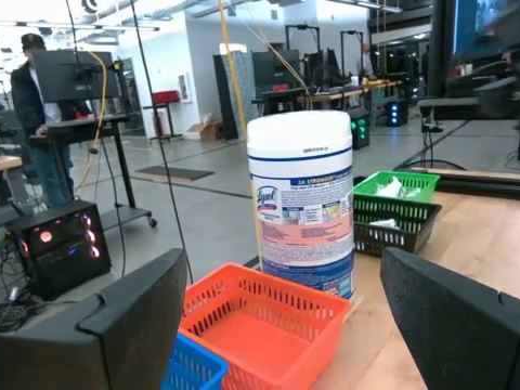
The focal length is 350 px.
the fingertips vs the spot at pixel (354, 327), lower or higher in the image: higher
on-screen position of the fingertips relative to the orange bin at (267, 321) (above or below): above
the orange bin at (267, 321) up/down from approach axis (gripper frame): down by 8 in
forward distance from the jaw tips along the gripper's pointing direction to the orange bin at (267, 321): 8 in
